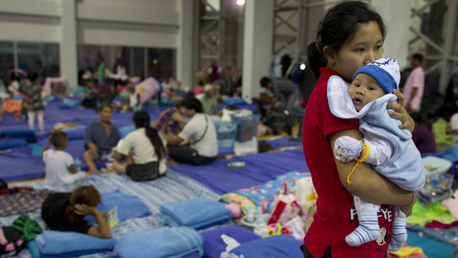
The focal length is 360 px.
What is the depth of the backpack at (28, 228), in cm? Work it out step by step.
Edges: (18, 217), (34, 237)
True size ≈ 19.6 cm
Size in the image = √((34 - 18)² + (237 - 217)²) = 26 px
Depth = focal length · true size / size in the image = 360 · 19.6 / 26 = 271.4 cm
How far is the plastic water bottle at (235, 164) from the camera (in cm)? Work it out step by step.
Edges: (227, 164), (245, 164)
True size ≈ 24.9 cm
Size in the image = 245 - 227 = 18 px
Depth = focal length · true size / size in the image = 360 · 24.9 / 18 = 498.0 cm
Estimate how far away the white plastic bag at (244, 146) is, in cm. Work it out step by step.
Edges: (233, 146), (258, 146)
True size ≈ 39.2 cm
Size in the image = 258 - 233 = 25 px
Depth = focal length · true size / size in the image = 360 · 39.2 / 25 = 564.5 cm
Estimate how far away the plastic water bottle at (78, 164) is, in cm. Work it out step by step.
Edges: (77, 157), (78, 171)
True size ≈ 17.7 cm
Size in the image = √((78 - 77)² + (171 - 157)²) = 14 px
Depth = focal length · true size / size in the image = 360 · 17.7 / 14 = 455.1 cm
